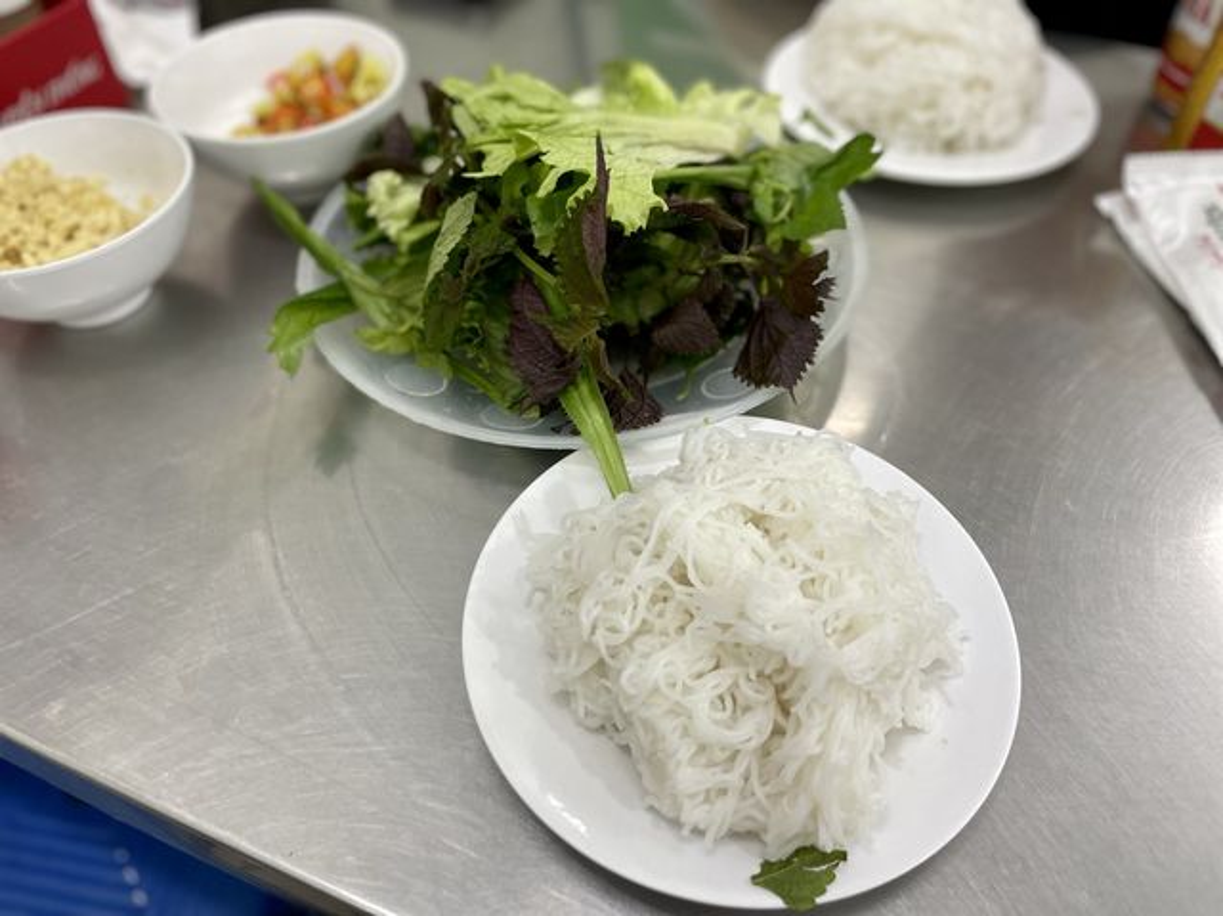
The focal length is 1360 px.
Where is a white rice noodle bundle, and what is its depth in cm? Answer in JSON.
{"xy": [750, 635], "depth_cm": 44.2}
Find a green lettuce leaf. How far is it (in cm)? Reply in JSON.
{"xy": [622, 127], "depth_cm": 60.6}
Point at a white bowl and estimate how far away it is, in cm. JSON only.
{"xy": [241, 85], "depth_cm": 73.4}
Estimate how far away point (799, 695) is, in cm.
44.5
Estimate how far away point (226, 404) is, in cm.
60.9
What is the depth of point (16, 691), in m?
0.512
